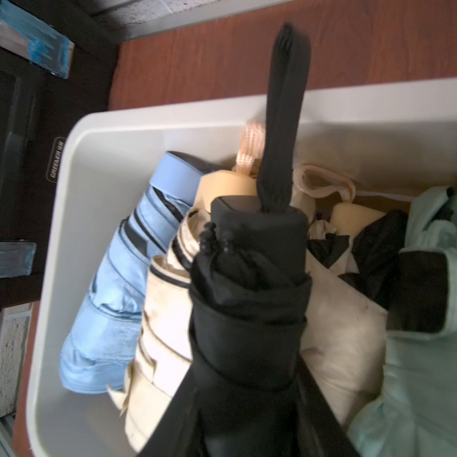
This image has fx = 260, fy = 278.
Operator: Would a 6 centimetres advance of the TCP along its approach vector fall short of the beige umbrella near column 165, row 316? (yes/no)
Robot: No.
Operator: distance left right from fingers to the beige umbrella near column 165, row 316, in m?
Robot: Left 0.044 metres.
